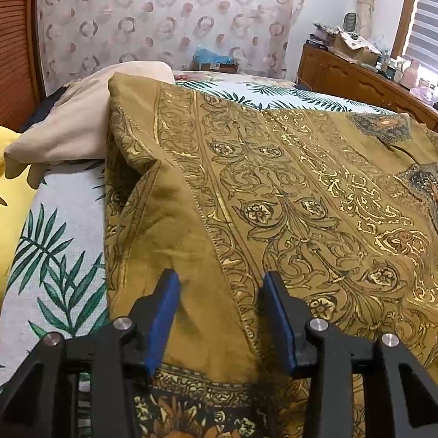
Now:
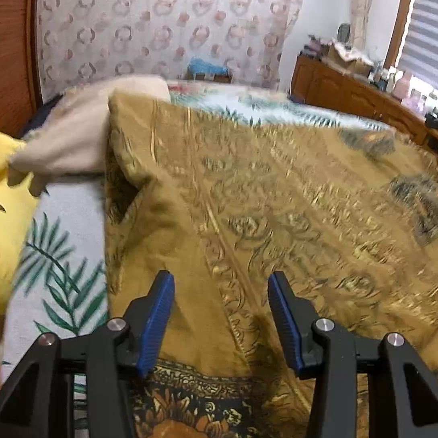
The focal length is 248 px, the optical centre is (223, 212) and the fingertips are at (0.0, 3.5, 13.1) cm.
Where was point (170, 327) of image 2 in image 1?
[176, 330]
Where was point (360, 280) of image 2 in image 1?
[383, 272]
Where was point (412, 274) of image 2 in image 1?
[433, 266]
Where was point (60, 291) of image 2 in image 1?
[56, 288]
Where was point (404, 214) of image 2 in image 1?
[422, 203]
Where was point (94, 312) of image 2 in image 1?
[92, 311]
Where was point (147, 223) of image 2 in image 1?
[150, 211]
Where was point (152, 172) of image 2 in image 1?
[156, 156]
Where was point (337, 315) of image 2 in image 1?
[361, 311]
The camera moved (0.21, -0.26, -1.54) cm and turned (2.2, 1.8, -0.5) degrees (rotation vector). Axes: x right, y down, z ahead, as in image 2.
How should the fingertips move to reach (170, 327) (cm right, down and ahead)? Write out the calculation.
Same point in image 1: (176, 330)
Lens distortion: too large to triangulate
Estimated depth: about 11.6 cm
Right of the camera: about -2.7 cm
Down from the camera: about 5.9 cm
Offset = (right, down, depth) - fingertips = (-2.7, 5.9, 11.6) - (0.0, 3.5, 13.1) = (-2.7, 2.4, -1.5) cm
Would the fingertips close on that exact spot? no
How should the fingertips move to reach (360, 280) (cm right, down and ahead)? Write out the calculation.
Same point in image 1: (383, 272)
Lens distortion: too large to triangulate
Estimated depth: about 14.3 cm
Right of the camera: about 9.2 cm
Down from the camera: about 4.5 cm
Offset = (right, down, depth) - fingertips = (9.2, 4.5, 14.3) - (0.0, 3.5, 13.1) = (9.2, 1.0, 1.2) cm
Would the fingertips close on that exact spot? no
